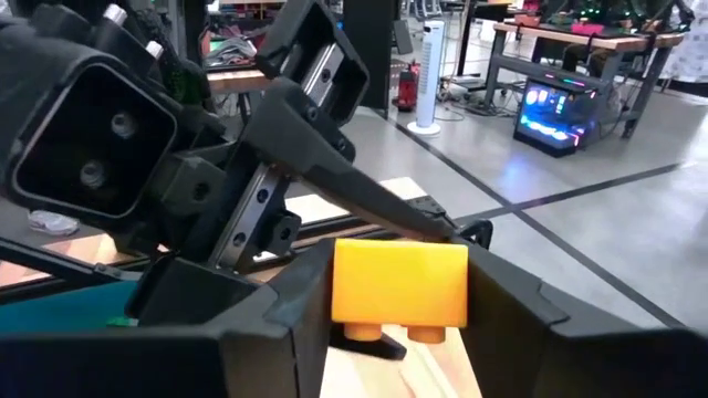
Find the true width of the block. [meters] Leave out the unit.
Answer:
0.020
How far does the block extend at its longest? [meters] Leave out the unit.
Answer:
0.034
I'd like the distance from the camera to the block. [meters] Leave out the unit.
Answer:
0.087
